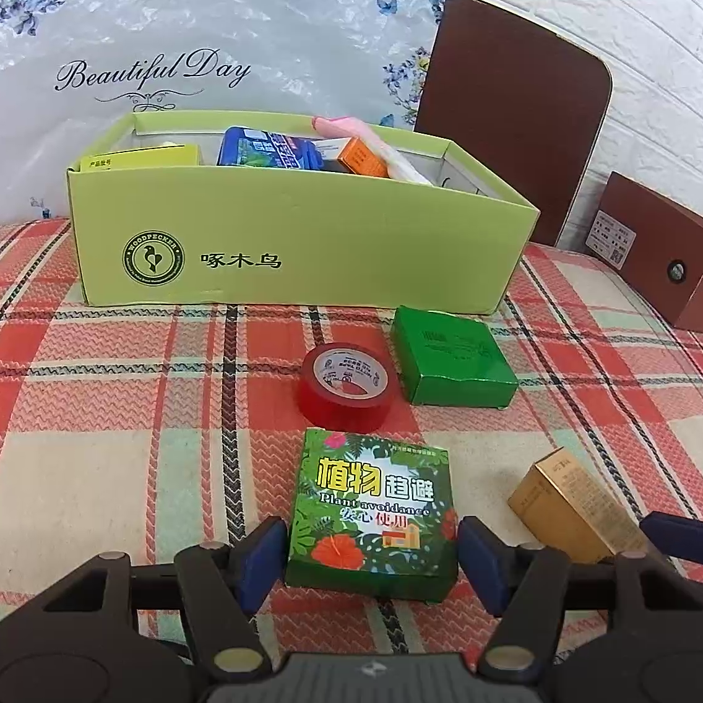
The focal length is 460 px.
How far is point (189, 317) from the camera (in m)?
0.245
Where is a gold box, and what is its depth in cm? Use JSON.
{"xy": [572, 515], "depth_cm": 17.3}
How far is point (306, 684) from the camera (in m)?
0.055
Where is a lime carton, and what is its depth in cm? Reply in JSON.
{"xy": [292, 255], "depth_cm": 24.8}
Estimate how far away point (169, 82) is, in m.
0.279
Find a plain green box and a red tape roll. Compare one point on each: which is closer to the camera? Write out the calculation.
Plain green box: pixel (454, 362), depth ≈ 24.1 cm
Red tape roll: pixel (345, 388), depth ≈ 20.9 cm
Depths: 20.9 < 24.1
Closer: red tape roll
